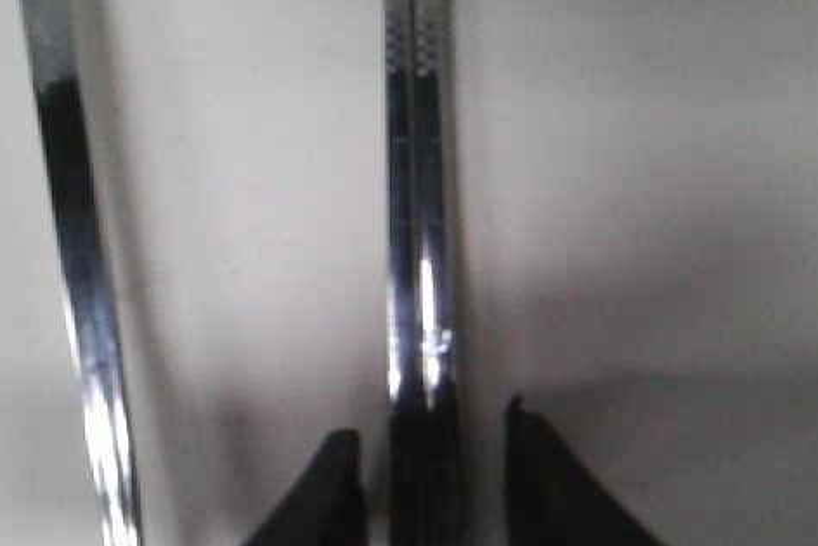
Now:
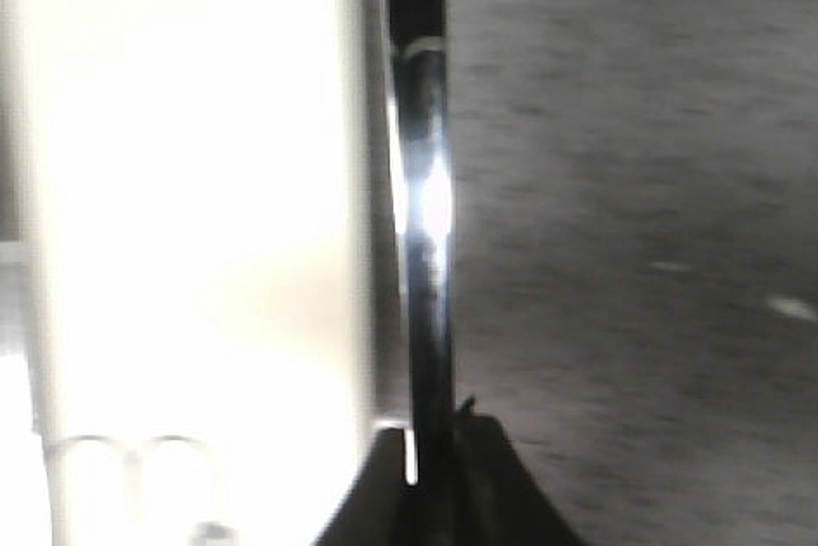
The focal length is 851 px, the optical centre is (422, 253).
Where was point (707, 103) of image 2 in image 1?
out of view
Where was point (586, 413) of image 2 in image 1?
out of view
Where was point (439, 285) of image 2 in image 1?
moved
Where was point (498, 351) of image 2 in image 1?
out of view
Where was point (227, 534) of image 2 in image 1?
out of view
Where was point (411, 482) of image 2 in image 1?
on the gripper
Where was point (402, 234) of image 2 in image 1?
moved
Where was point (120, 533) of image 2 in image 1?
out of view
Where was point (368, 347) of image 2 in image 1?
out of view
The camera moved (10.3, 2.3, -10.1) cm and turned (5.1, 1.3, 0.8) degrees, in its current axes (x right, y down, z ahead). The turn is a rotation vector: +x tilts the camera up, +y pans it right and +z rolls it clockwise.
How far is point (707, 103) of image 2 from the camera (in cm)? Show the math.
Match in image 1: out of view, so can't triangulate
Depth by eye ≈ 21.3 cm
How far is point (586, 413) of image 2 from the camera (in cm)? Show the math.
Match in image 1: out of view, so can't triangulate
Depth by eye ≈ 21.6 cm
